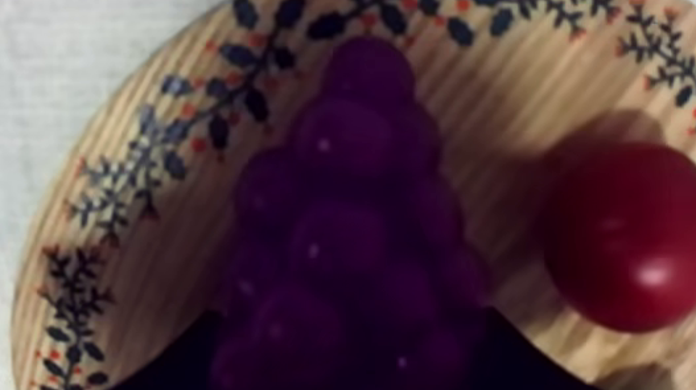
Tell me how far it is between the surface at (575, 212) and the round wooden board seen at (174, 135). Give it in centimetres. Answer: Roughly 9.2cm
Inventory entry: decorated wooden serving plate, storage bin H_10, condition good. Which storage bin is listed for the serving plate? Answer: Bin H_10
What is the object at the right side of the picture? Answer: It is a smooth, shiny, round red object that looks like a small fruit or a tomato.
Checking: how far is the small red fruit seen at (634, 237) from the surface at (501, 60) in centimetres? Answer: Roughly 5.1cm
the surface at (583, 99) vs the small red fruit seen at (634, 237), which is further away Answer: The surface at (583, 99)
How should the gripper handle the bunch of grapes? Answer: Close the jaws slowly around the middle of the bunch and use light force so the grapes are not squashed or pulled off.
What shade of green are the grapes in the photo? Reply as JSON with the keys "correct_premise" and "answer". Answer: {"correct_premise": false, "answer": "The grapes are not green; they are dark purple."}
